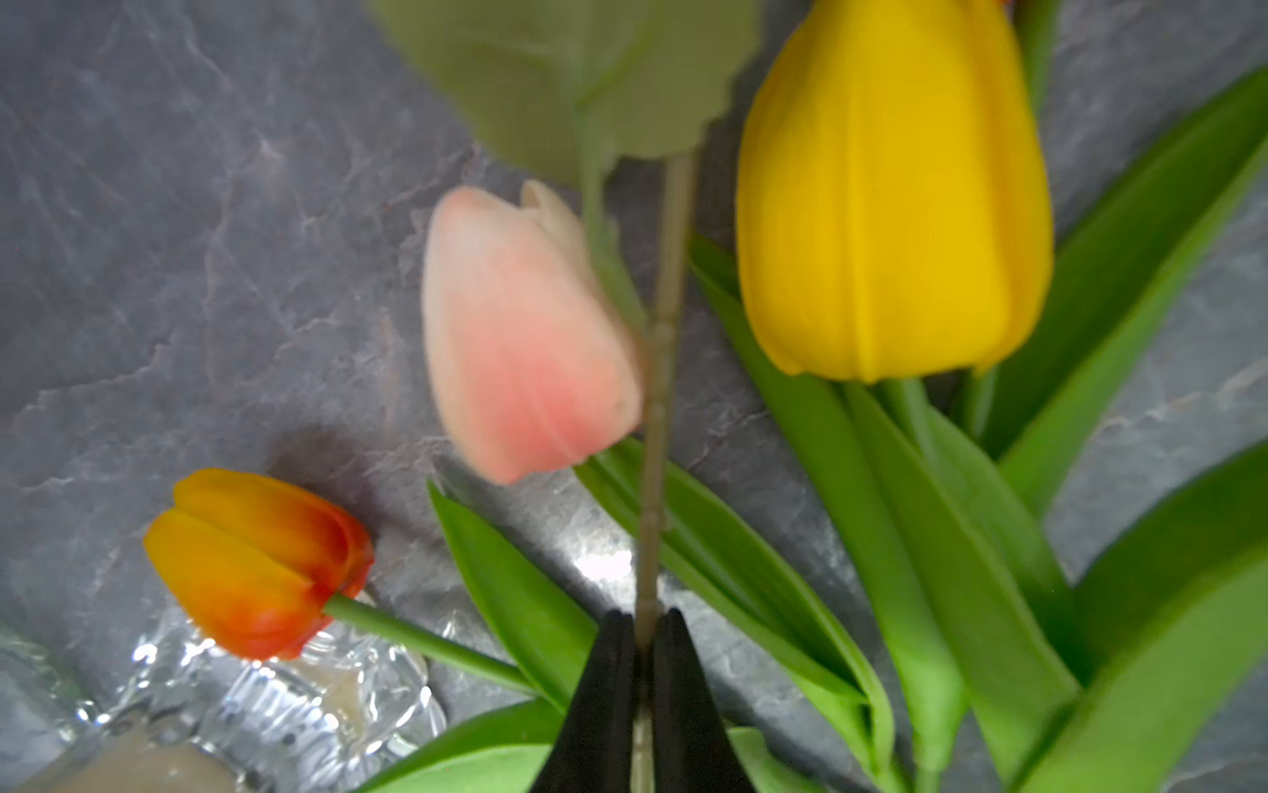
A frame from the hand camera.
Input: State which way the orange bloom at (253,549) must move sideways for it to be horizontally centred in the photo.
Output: right
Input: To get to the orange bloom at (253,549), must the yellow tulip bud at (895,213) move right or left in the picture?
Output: left
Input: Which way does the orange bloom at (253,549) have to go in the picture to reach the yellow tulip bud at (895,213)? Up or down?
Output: up
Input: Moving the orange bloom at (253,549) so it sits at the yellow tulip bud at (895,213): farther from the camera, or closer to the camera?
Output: closer
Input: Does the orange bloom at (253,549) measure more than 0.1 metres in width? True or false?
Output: false
